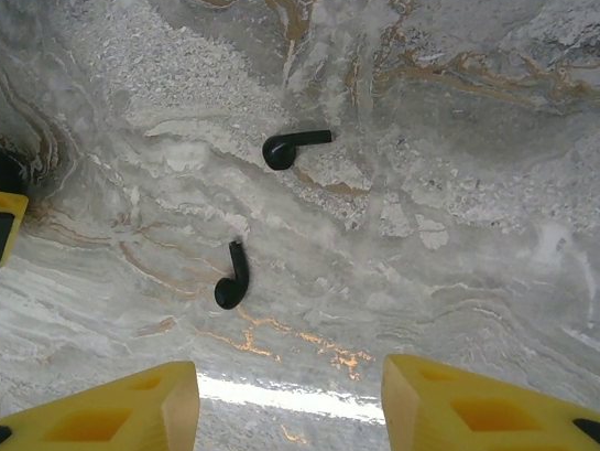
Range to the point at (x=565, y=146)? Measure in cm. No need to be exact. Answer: Roughly 18 centimeters.
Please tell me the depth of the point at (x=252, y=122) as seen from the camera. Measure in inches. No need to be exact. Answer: Roughly 8 inches.
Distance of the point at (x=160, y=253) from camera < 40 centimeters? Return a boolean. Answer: True
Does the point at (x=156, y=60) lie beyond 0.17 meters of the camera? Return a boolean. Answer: True
